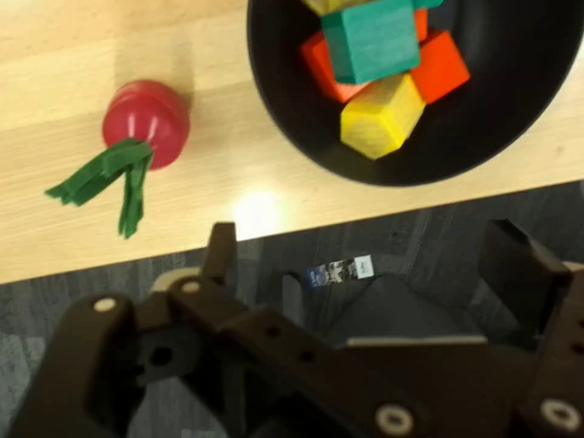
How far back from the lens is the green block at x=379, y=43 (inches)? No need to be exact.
9 in
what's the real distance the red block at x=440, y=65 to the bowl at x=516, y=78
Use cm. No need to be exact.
4 cm
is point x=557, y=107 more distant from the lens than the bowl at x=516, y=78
Yep
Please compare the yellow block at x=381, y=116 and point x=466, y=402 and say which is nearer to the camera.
Point x=466, y=402
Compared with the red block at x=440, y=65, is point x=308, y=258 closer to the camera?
Nope
